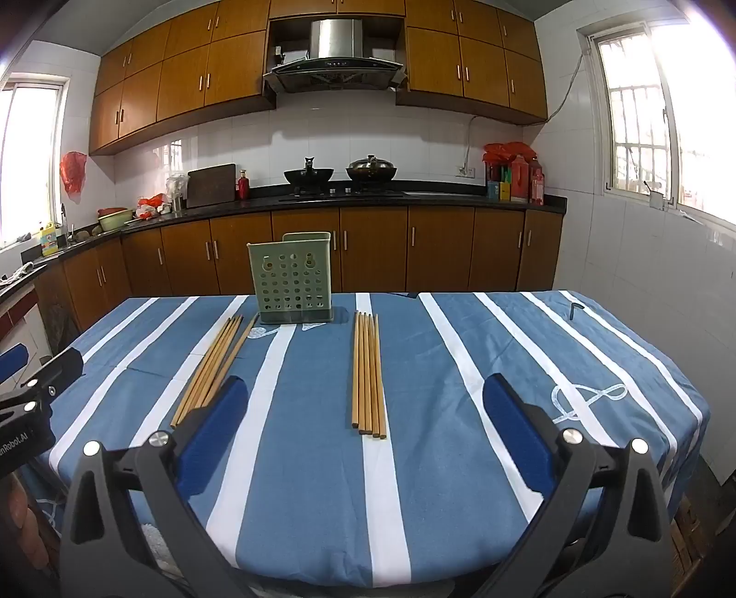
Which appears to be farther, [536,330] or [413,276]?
[413,276]

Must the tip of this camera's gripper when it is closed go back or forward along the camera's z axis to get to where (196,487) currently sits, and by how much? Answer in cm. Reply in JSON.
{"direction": "back", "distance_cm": 7.0}

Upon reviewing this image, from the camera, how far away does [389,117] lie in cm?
173.2

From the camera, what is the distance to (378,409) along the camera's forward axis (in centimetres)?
28.4

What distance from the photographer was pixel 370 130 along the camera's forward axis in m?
1.766

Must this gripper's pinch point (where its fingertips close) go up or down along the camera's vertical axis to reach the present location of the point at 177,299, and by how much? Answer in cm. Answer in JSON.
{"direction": "up", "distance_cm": 3.8}

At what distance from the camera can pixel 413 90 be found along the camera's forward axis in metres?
1.386

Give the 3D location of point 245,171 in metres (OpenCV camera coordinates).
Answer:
(-0.856, -0.907, 1.716)

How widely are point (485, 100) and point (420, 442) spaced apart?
200.5cm

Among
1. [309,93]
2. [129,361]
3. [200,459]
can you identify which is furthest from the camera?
[309,93]

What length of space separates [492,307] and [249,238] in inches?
52.53

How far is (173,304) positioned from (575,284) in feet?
6.849

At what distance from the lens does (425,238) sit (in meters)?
1.550

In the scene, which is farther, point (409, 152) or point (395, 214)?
point (409, 152)

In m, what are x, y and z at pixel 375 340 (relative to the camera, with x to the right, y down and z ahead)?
(0.012, 0.060, 0.412)

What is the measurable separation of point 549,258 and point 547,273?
0.107 metres

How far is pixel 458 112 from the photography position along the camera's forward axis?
67.80 inches

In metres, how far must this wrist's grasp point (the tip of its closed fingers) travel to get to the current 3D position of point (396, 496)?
0.141

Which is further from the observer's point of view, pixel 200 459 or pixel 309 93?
pixel 309 93

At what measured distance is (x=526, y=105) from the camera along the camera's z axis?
1.413 meters

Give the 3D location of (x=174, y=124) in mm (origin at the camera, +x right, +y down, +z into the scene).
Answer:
(-1396, -1269, 1391)

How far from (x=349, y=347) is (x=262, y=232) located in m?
1.254

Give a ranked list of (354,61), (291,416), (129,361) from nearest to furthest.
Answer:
1. (291,416)
2. (129,361)
3. (354,61)

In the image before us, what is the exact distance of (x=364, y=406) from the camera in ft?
0.942

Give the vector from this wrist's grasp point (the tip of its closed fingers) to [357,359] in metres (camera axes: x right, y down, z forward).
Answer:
(-0.013, 0.042, 0.238)

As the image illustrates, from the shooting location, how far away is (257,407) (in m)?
0.284

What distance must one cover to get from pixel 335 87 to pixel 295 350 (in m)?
1.933
